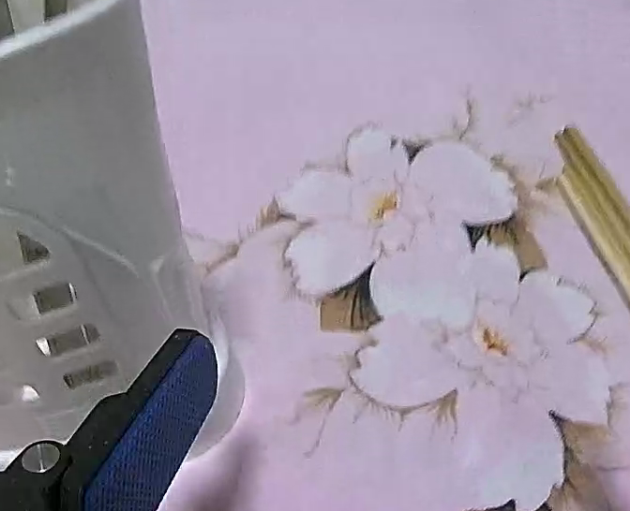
what's the real distance point column 127, row 38 to point column 106, row 328
Give it in millimeters. A rough figure will do. Just the number. -> 64
between point column 346, row 262 and point column 528, row 504 which is further from camera -> point column 346, row 262
Estimate depth: point column 16, row 124. Give it in millimeters. A rough figure will do. Just the number. -> 85
